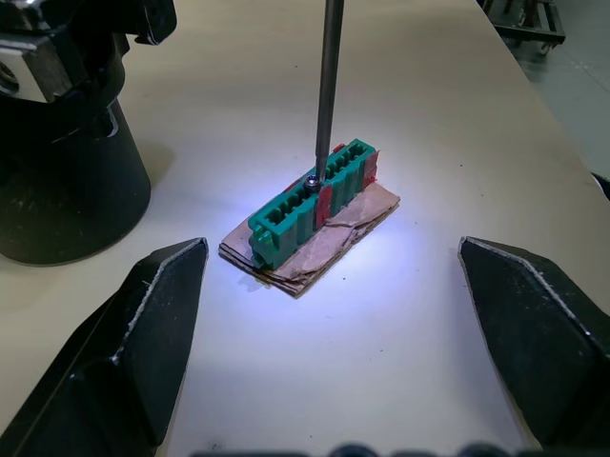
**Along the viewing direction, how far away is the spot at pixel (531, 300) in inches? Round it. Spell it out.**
three inches

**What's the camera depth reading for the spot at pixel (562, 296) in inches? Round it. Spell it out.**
three inches

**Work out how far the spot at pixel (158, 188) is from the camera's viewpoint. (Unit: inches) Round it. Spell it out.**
five inches

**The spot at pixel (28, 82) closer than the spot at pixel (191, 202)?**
yes

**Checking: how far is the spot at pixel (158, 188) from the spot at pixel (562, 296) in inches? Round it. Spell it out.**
five inches

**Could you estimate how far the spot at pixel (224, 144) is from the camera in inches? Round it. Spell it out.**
six inches

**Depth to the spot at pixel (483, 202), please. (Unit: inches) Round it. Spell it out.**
five inches

